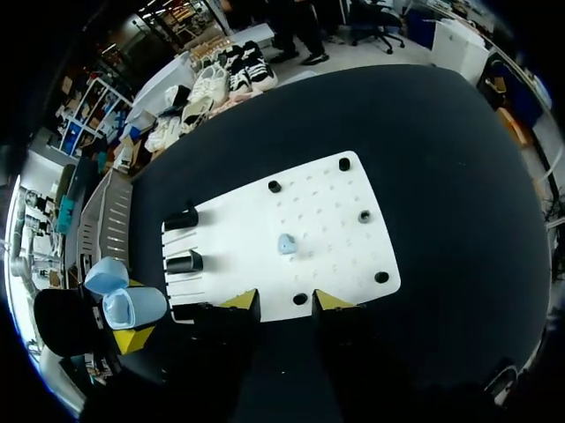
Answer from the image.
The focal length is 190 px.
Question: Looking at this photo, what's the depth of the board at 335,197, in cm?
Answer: 18.7 cm

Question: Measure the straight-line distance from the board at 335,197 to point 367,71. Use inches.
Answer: 10.3 in

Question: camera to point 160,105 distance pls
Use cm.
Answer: 74.7 cm

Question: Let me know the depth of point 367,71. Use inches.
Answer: 8.9 in

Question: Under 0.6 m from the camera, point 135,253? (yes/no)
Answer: Yes

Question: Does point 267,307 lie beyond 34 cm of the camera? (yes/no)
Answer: No

